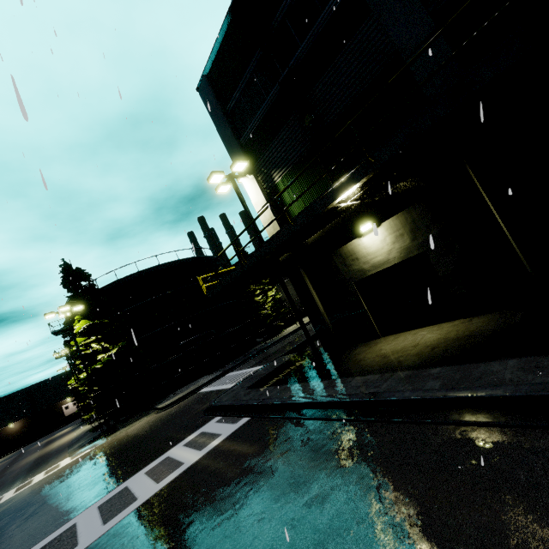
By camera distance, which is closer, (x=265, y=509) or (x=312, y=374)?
(x=265, y=509)

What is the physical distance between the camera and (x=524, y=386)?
170 inches

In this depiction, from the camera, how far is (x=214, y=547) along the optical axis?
449 centimetres

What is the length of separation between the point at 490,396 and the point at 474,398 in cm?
24

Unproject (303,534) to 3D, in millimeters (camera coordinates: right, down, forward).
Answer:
(411, 3727, 3930)

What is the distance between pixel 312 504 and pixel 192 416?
1126cm

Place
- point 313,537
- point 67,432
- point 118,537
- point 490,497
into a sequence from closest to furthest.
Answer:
1. point 490,497
2. point 313,537
3. point 118,537
4. point 67,432

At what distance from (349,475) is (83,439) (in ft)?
93.7

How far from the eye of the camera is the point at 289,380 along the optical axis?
11.0m

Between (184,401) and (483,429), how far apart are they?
18836 mm

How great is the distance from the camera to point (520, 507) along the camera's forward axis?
117 inches

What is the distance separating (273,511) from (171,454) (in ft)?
22.4

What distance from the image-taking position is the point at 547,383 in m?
4.14

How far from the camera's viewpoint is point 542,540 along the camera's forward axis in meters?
2.61

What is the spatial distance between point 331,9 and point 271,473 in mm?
13329

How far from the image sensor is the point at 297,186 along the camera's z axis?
11.7 metres

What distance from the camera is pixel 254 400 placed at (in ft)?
34.5

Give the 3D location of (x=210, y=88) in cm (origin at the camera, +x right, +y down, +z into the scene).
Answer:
(-319, -927, 1370)

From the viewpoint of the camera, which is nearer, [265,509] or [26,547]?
[265,509]

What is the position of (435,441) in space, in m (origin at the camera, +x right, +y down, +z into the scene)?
(2.63, 2.73, 4.49)

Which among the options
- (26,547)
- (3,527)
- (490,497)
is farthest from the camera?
(3,527)

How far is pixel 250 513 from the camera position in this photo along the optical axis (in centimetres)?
488

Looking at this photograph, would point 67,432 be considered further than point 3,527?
Yes
